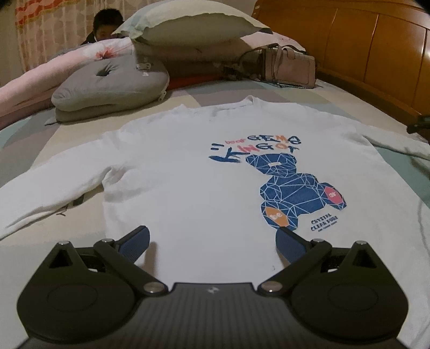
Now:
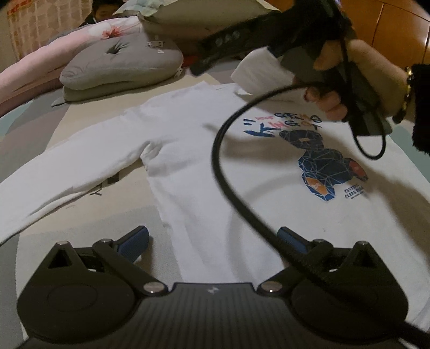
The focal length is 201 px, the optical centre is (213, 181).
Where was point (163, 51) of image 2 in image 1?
[149, 73]
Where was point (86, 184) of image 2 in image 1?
[53, 205]
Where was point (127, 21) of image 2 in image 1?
[120, 42]
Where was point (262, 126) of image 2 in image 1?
[229, 150]
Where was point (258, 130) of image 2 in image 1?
[224, 155]
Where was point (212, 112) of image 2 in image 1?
[182, 137]
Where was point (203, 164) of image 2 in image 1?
[157, 192]
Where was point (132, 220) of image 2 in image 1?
[85, 242]
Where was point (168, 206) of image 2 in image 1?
[114, 232]
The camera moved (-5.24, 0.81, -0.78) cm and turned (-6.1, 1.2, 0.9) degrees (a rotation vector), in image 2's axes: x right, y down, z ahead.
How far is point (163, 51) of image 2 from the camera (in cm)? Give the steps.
In image 1: (149, 73)
Lens distortion: too large to triangulate
Estimated depth ≈ 39.8 cm
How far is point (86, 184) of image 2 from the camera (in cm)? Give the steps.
In image 1: (53, 205)
Lens distortion: too large to triangulate
Estimated depth ≈ 18.0 cm
